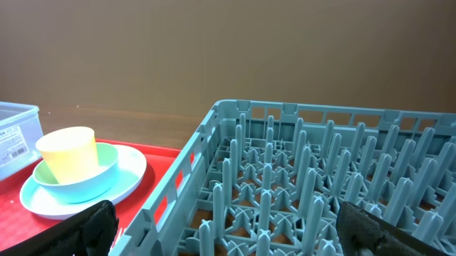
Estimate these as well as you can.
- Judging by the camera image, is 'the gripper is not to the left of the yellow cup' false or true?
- True.
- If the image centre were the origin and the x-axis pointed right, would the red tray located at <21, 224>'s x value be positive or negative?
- Negative.
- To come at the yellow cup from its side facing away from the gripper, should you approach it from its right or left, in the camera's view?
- Left.
